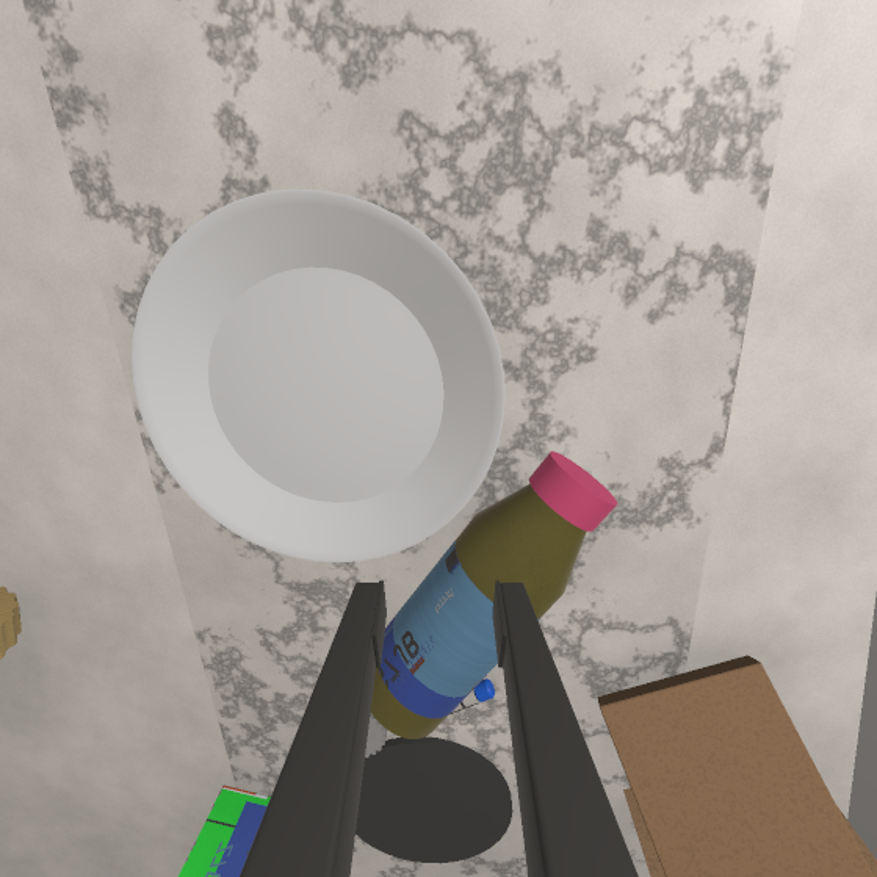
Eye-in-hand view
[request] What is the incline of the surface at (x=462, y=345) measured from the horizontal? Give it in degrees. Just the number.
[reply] 26
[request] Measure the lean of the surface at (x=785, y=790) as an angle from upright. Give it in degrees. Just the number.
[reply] 54
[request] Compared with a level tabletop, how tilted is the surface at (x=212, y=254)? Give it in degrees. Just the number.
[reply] 26
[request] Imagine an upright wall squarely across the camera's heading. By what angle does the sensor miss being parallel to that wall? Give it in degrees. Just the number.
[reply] 71
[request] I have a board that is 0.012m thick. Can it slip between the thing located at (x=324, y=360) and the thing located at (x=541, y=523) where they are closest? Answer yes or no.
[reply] No.
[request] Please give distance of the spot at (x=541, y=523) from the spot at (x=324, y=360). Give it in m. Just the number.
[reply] 0.103
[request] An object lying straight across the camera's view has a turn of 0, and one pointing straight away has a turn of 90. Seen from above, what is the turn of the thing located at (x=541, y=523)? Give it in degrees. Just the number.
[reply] 56
